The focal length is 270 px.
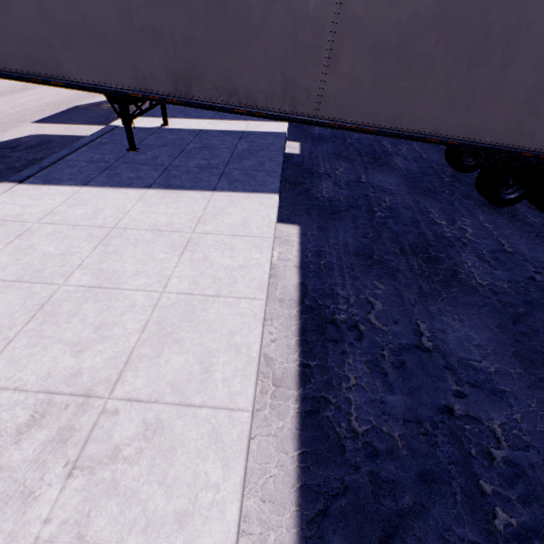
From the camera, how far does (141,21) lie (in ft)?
16.0

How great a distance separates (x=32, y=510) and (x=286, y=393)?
2104 mm

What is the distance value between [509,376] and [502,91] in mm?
5253

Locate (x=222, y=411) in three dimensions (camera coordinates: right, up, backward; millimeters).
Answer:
(-418, -1177, -2289)

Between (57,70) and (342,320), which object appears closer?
(342,320)

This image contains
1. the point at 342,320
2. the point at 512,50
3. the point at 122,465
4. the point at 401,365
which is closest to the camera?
the point at 122,465

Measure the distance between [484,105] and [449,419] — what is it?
588cm

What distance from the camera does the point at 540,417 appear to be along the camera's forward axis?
118 inches

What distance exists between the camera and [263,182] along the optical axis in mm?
5547

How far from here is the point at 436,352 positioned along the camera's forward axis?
349cm

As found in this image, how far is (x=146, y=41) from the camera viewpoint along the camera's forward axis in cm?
507

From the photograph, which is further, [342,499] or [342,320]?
[342,320]

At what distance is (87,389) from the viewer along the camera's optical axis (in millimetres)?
2398

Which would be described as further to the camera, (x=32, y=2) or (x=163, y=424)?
(x=32, y=2)

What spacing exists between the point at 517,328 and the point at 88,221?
6674mm

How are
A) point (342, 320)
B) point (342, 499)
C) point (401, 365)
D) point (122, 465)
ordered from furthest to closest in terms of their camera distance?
point (342, 320) → point (401, 365) → point (342, 499) → point (122, 465)

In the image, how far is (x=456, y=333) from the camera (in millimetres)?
3746

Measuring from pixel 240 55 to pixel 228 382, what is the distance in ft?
18.7

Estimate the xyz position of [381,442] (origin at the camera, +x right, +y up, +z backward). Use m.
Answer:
(1.07, -1.67, -2.67)

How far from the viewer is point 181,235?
4121mm

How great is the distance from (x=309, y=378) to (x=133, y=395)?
1.79 meters

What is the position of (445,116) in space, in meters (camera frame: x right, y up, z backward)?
(3.52, 3.14, -5.51)

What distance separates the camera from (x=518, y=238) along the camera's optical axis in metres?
5.77
